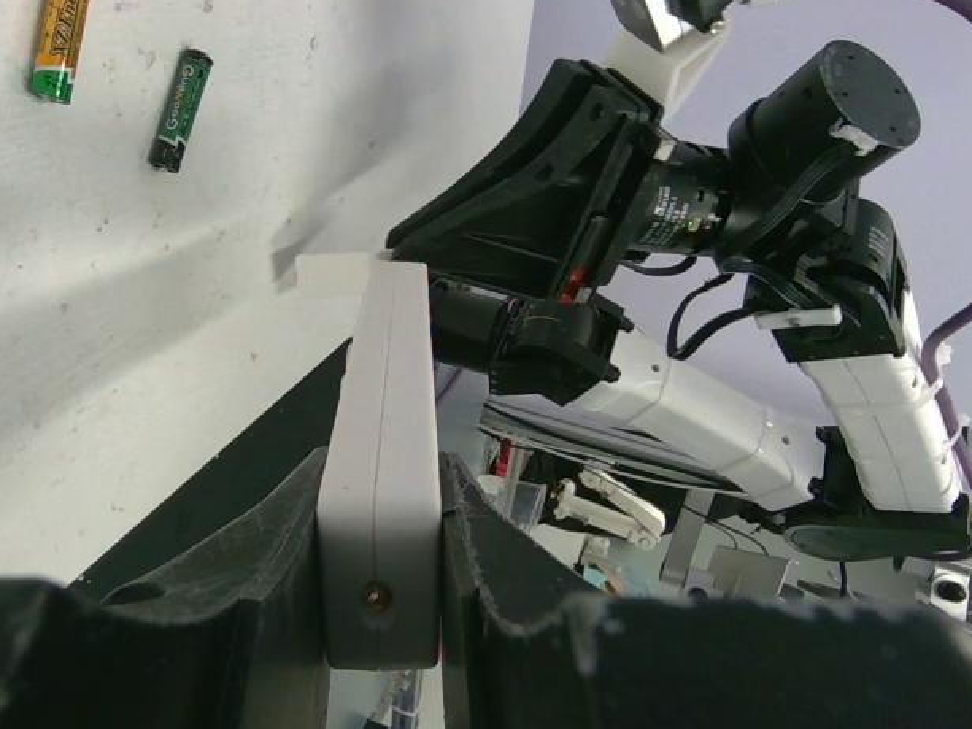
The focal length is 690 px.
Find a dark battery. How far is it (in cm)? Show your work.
Pixel: (196, 64)
Endpoints: (162, 169), (198, 50)
Apparent size = √((198 − 162)² + (169 − 50)²) = 124 px
Real size ≈ 4.4 cm
Distance = focal length × real size / apparent size = 690 × 4.4 / 124 = 24.5 cm
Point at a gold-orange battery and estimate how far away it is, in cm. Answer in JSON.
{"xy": [50, 69], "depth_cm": 18.9}
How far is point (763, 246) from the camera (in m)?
0.351
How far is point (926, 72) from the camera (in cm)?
60.5
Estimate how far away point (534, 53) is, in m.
0.713
